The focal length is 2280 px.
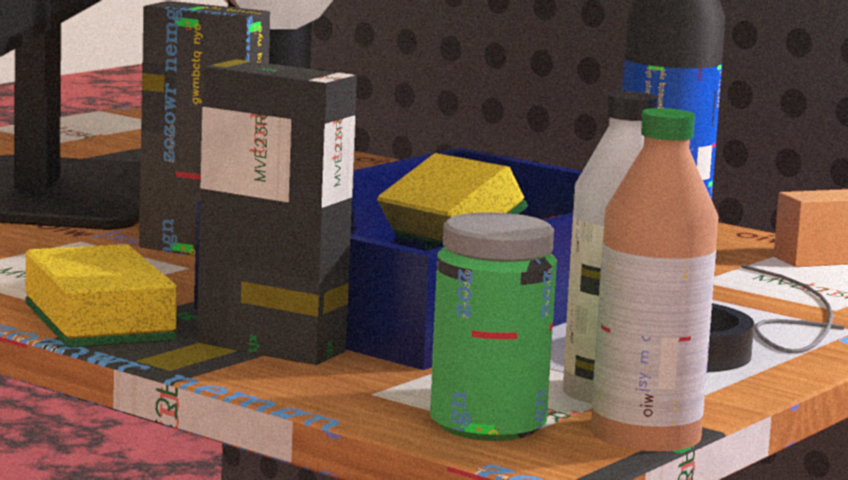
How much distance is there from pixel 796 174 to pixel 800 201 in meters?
0.299

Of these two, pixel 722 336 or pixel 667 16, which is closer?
pixel 722 336

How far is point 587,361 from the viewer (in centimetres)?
139.1

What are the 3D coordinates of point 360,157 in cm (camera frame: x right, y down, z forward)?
(-5.9, -7.6, 210.3)

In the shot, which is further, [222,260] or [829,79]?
[829,79]

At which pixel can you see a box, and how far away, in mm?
[275, 210], 1439 mm

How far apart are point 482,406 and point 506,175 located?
316mm

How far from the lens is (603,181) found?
4.488ft

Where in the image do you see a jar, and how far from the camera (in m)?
(493,326), 1.296 m

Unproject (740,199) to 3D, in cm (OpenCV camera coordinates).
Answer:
(29.0, -3.7, 208.6)

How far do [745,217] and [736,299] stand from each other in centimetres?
43.6

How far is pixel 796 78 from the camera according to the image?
2032 millimetres

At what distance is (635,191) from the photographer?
1293 mm

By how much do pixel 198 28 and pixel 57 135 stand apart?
27.2cm

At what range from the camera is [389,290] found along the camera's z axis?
1.456m

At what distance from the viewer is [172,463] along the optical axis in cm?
382.5

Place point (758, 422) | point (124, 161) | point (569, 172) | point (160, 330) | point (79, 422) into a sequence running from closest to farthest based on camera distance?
1. point (758, 422)
2. point (160, 330)
3. point (569, 172)
4. point (124, 161)
5. point (79, 422)

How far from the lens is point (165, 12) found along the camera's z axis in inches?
66.13

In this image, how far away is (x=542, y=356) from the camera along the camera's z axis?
4.315 feet
